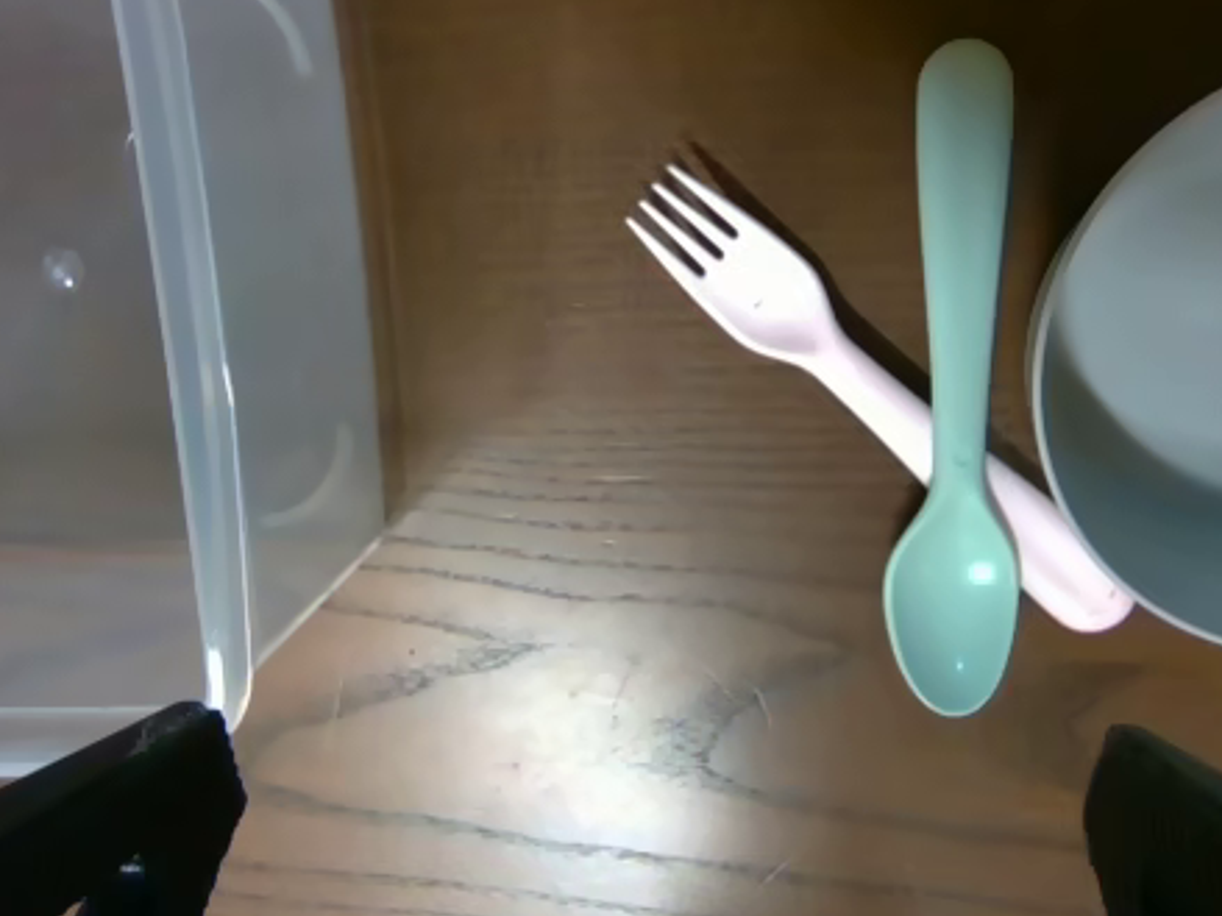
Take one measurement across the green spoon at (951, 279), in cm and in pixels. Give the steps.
Physical size ~ 16.6 cm
Edge pixels: (951, 43), (951, 714)
Size in pixels = 714 - 43 = 671 px
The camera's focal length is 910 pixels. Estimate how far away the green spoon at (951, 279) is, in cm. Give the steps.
Distance = focal length * physical size / size in pixels = 910 * 16.6 / 671 = 22.5 cm
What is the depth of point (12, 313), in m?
0.249
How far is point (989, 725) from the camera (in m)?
0.245
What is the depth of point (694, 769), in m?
0.258
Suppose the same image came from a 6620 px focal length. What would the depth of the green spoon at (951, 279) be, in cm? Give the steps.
Distance = focal length * physical size / size in pixels = 6620 * 16.6 / 671 = 163.8 cm
